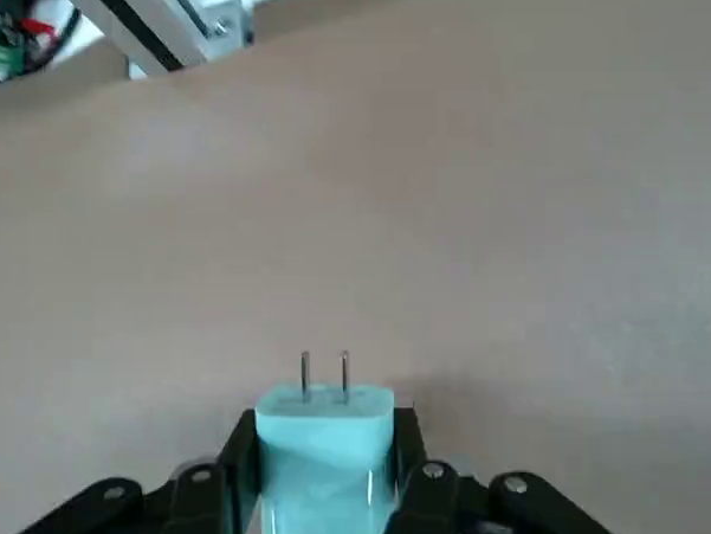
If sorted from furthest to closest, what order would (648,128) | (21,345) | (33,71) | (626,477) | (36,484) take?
(33,71) > (21,345) > (36,484) > (648,128) > (626,477)

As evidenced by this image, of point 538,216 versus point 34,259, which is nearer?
point 538,216

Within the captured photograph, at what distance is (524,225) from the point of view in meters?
0.21

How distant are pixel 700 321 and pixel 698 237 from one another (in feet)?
0.12

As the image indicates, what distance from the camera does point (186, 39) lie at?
24.6cm

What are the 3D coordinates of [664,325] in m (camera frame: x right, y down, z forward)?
(0.127, 0.024, 0.186)

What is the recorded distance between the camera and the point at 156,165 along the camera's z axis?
26.1 cm

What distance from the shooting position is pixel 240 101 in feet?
0.85

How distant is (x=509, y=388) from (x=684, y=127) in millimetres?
141

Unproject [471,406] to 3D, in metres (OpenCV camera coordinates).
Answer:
(0.049, 0.060, 0.195)

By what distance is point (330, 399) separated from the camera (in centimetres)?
13.8

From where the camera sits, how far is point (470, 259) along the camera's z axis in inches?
8.26

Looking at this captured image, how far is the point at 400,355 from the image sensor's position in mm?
207

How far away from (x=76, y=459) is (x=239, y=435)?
0.506 feet

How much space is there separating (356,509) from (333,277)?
11.5cm

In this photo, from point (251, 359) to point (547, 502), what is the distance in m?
0.16

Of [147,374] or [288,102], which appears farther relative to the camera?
[288,102]

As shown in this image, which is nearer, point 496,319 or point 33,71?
point 496,319

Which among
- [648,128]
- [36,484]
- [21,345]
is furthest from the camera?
[21,345]

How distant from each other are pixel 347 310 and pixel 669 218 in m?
0.15

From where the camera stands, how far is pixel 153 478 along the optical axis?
0.715 ft

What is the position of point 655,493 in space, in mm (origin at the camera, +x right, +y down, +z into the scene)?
(114, 86, 173)

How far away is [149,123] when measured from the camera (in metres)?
0.27
